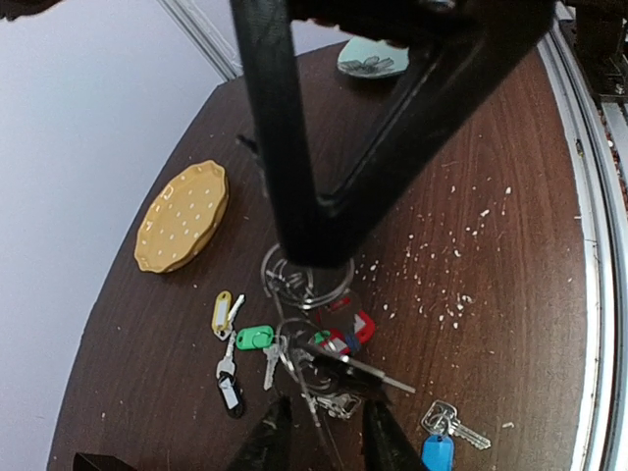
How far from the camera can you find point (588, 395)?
16.0 cm

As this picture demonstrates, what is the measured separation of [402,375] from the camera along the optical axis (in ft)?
0.766

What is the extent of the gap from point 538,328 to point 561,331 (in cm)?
1.9

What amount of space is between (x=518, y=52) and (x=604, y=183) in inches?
10.95

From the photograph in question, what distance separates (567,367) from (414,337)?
121mm

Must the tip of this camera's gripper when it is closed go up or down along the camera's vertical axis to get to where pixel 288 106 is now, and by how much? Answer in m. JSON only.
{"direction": "up", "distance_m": 0.077}

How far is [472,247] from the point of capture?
25.7 centimetres

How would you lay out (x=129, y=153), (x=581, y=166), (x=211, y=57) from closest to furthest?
(x=581, y=166)
(x=129, y=153)
(x=211, y=57)

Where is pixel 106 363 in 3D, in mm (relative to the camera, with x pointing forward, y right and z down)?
(410, -334, 182)

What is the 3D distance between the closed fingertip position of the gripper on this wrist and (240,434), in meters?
0.225

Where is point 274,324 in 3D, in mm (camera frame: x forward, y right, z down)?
(311, -48, 76)

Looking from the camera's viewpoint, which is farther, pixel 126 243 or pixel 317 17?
pixel 126 243

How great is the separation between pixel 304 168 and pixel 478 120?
333mm

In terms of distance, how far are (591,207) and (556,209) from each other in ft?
0.111

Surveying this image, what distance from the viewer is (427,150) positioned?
0.207 feet

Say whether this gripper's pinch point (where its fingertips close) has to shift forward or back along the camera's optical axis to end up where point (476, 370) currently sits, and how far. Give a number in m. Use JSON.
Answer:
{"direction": "forward", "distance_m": 0.116}

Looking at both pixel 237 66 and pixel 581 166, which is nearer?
pixel 581 166

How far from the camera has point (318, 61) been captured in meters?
0.554

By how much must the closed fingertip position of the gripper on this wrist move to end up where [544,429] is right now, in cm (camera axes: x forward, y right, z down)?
(7.2, 14.8, 7.2)

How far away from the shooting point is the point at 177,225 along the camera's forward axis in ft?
1.528

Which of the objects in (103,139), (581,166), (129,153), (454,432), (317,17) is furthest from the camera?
(129,153)

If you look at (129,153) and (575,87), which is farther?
(129,153)

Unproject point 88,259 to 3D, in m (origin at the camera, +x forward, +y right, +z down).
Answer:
(0.506, -0.435, 0.027)

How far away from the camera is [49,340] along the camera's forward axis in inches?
16.96

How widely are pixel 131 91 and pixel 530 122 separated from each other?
0.697m

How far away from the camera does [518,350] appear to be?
0.201 m

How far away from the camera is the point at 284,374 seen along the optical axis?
0.915ft
